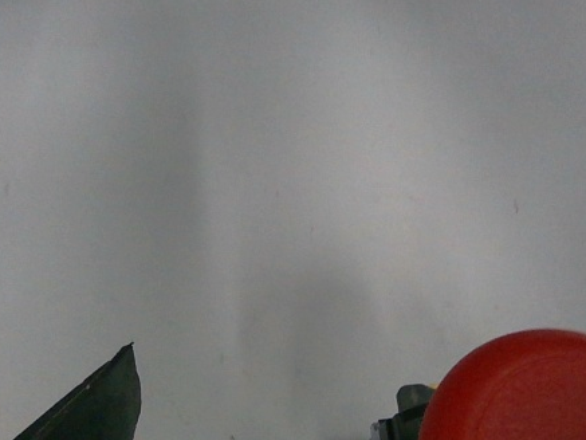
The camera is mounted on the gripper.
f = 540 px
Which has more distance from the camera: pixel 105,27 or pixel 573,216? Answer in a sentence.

It would be pixel 105,27.

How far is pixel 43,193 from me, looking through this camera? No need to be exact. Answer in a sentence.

That's 16cm.

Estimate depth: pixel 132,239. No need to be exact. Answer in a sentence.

It's about 15cm away.

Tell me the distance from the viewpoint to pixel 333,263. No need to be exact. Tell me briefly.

14cm.

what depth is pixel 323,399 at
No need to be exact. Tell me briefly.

Somewhere near 12cm.

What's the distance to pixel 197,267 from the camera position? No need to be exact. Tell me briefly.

14cm from the camera.

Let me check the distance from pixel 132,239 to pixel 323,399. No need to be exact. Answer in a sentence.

I'd say 7cm.

